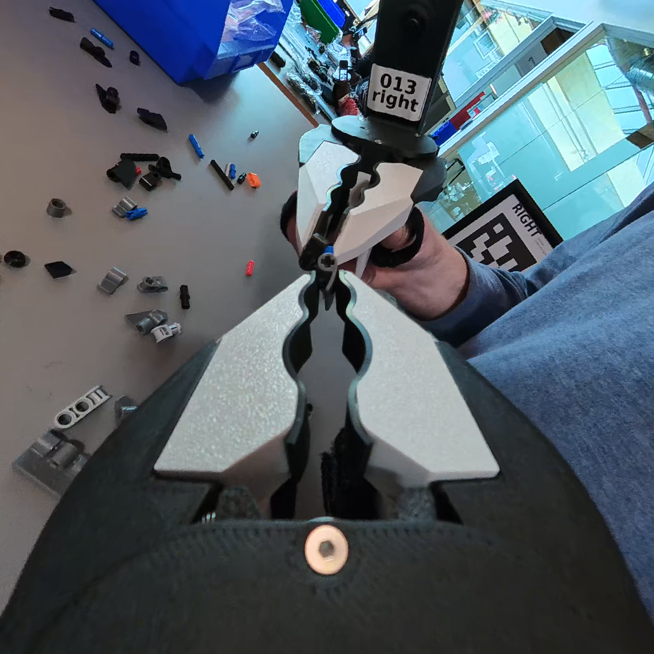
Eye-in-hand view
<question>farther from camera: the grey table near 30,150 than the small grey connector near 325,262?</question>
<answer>Yes</answer>
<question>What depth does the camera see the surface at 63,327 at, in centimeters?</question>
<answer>The camera is 16.9cm from the surface at 63,327.</answer>
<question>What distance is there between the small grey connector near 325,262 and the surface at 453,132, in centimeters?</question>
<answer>It comes to 494.0cm.</answer>
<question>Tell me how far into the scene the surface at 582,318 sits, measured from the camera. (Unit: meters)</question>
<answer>It's roughly 0.244m from the lens.</answer>
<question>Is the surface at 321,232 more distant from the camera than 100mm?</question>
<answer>Yes</answer>
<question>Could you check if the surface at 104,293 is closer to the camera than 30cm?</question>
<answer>Yes</answer>
